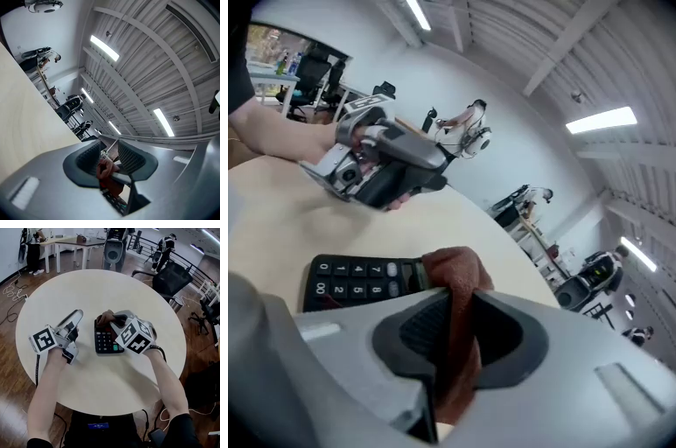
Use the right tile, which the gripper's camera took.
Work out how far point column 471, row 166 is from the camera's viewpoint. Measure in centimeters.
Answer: 278cm.
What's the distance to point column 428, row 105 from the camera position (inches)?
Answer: 94in.
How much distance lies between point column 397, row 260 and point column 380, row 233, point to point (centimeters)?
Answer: 7cm.
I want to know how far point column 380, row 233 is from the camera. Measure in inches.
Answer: 7in.
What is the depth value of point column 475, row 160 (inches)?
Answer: 107in.
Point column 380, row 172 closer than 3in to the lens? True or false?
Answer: False.
